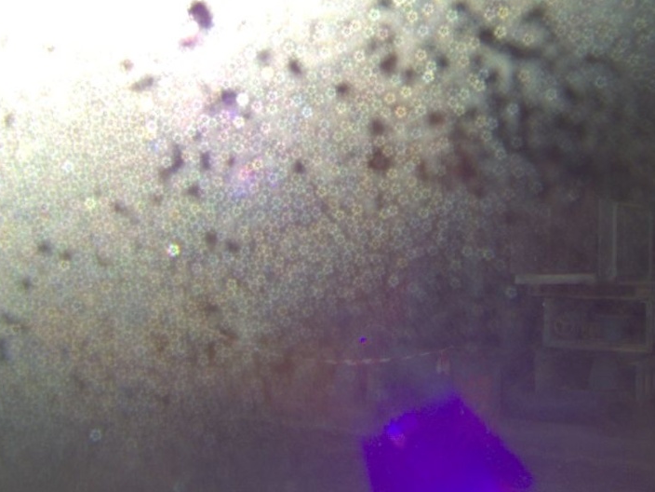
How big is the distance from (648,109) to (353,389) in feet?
43.0

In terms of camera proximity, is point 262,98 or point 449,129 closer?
point 262,98

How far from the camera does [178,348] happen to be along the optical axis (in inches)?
458

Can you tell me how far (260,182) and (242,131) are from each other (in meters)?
2.23

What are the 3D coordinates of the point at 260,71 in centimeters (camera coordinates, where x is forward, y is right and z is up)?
(1782, -133, 328)

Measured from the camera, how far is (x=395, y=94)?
18962mm

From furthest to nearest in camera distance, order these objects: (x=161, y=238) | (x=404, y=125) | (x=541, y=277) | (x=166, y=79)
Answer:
1. (x=404, y=125)
2. (x=161, y=238)
3. (x=166, y=79)
4. (x=541, y=277)

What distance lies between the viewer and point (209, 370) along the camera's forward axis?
1071 centimetres

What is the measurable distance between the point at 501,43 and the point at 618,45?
6.21 ft

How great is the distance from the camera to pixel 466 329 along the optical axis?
378 inches

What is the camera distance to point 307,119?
69.1 feet

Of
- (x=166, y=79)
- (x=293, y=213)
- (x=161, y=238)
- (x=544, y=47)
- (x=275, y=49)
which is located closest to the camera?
(x=544, y=47)

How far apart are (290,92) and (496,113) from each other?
4.52 meters

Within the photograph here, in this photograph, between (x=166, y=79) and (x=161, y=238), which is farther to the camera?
(x=161, y=238)

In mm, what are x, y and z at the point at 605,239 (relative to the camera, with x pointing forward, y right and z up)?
(9240, 2777, 56)

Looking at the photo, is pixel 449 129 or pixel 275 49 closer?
pixel 275 49

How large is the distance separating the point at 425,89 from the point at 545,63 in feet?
9.38

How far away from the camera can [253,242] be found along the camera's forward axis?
2286cm

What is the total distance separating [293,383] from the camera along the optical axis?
9.14 m

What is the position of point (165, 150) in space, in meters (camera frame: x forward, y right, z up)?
(26.58, -4.77, 2.69)

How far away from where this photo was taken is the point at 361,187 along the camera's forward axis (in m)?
23.7

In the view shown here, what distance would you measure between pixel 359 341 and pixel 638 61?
9672mm

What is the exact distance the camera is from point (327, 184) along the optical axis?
24239 millimetres
